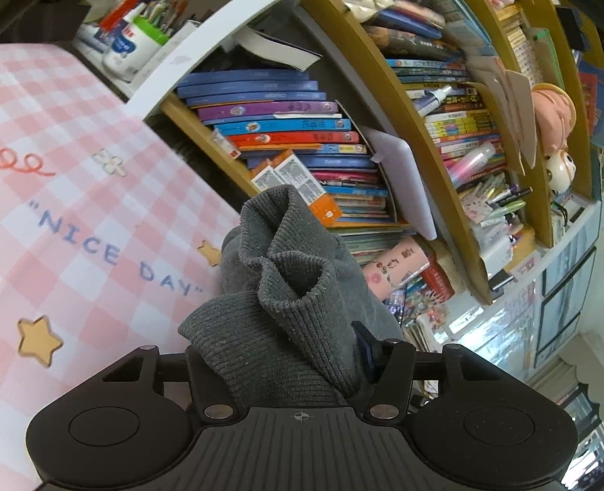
Need to know if the spot at pixel (497,254) is further from the camera than the pink mat at pixel (76,211).
[a] Yes
[b] No
-> a
Need depth of the spot at pixel (146,246) from the camera.
[a] 19.5 centimeters
[b] 30.3 centimeters
-> a
Depth-wise, the spot at pixel (101,192) or the spot at pixel (276,47): which comes first?
[a] the spot at pixel (276,47)
[b] the spot at pixel (101,192)
-> b
